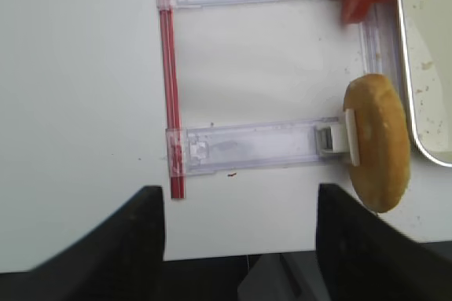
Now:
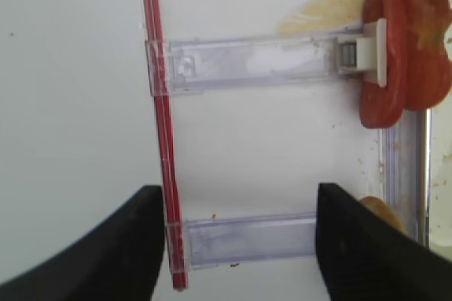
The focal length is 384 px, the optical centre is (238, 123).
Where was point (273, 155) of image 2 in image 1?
[266, 64]
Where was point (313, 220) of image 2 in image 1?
[306, 127]
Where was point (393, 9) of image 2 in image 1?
out of view
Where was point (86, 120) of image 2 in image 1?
[98, 32]
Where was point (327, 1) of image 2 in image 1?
out of view
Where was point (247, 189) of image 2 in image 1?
[243, 97]
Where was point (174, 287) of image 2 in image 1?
[172, 196]
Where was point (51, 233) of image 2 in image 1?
[55, 140]
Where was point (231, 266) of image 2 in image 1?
[228, 175]
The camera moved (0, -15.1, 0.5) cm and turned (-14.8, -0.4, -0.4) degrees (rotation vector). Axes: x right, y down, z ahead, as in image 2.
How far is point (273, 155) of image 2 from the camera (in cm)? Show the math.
In image 1: (266, 64)
Lens distortion: small
Without the rotation = (266, 64) rotated by (14.8, 0.4, 0.4) degrees = (272, -44)
Shift in y = -44 - 155 = -199 px
Pixels from centre = -44 - 123 = -167 px
Depth = (focal length · move down - pixels from centre · move ahead) / shift = (384 · (-15.1) - (-167) · 0.5) / (-199) = (-5798.4 - (-83.5)) / (-199) = -5714.9 / (-199) = 28.7 cm
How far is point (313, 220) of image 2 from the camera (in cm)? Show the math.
In image 1: (306, 127)
Lens distortion: small
Without the rotation = (306, 127) rotated by (14.8, 0.4, 0.4) degrees = (311, 26)
Shift in y = 26 - 220 = -194 px
Pixels from centre = 26 - 123 = -97 px
Depth = (focal length · move down - pixels from centre · move ahead) / shift = (384 · (-15.1) - (-97) · 0.5) / (-194) = (-5798.4 - (-48.5)) / (-194) = -5749.9 / (-194) = 29.6 cm
